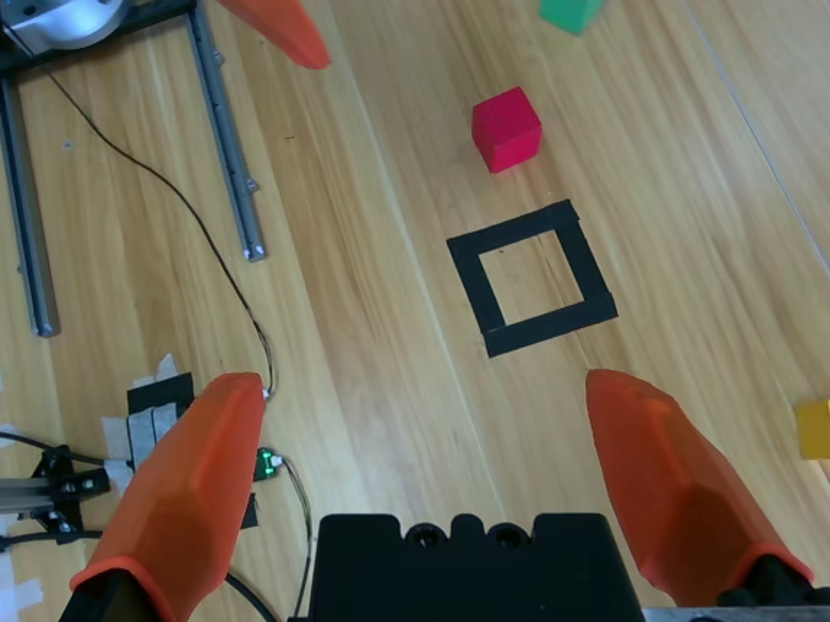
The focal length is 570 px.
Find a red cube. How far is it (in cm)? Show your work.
Location: (505, 123)
Endpoints: (490, 98), (522, 161)
Span in pixels = √((522 - 490)² + (161 - 98)²) = 71 px
Real span ≈ 5.4 cm
Distance = focal length · real span / span in pixels = 570 · 5.4 / 71 = 43.4 cm
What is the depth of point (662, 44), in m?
0.47
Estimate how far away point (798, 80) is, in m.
0.45
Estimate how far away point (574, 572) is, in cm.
7.5
